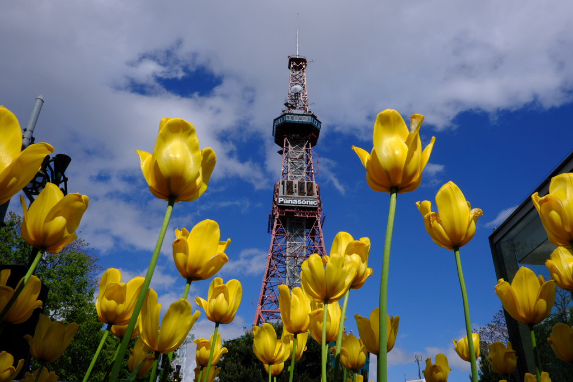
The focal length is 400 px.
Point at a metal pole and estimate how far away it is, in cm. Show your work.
Pixel: (32, 122)
Edges: (23, 149), (41, 94)
Size in the image = sqrt((41 - 23)^2 + (149 - 94)^2) = 58 px
Physical size ≈ 70.0 cm
Distance from the camera = focal length * physical size / size in the image = 400 * 70.0 / 58 = 482.8 cm
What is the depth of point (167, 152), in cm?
188.0
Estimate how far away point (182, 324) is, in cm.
197.8
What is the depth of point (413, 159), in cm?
196.8
